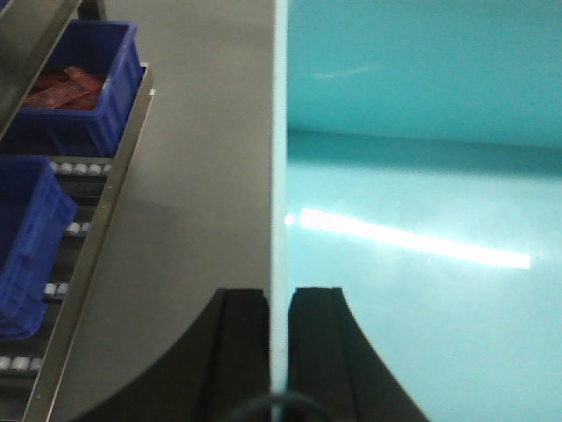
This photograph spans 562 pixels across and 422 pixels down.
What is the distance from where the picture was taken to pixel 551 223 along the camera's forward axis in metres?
0.237

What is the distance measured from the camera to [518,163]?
0.255m

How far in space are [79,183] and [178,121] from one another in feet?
1.139

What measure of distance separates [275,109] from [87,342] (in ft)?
3.398

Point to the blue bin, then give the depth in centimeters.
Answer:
[422,177], 24.4 centimeters

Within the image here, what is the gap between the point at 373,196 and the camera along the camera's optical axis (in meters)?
0.239

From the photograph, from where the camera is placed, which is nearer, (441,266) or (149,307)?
(441,266)

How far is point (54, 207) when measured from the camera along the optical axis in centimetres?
98.7

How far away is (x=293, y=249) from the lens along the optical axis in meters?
0.243

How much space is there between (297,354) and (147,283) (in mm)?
1025

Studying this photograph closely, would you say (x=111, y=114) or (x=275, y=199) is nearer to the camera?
(x=275, y=199)

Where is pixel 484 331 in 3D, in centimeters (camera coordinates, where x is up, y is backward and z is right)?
(-7.1, -22.3, 10.9)

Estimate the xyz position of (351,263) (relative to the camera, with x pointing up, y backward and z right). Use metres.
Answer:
(-0.037, -0.230, 0.043)

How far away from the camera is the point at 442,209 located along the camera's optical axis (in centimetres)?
23.4

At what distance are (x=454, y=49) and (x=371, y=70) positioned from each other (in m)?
0.045

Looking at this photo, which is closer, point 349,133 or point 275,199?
point 275,199

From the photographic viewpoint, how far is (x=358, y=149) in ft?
0.833

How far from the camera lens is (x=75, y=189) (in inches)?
45.66
